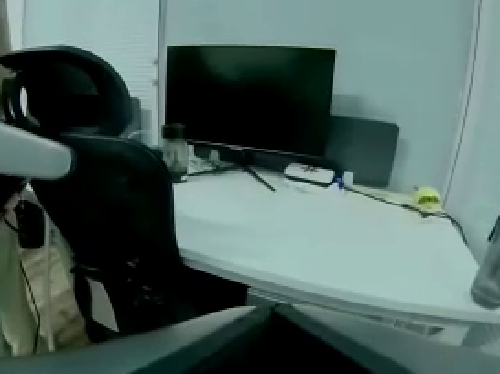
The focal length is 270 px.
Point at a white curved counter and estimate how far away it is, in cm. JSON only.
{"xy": [321, 241], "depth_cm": 59.1}
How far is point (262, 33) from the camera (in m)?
0.977
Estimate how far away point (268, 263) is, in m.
0.505
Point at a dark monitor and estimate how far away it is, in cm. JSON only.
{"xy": [250, 101], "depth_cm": 90.6}
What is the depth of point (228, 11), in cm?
99.4
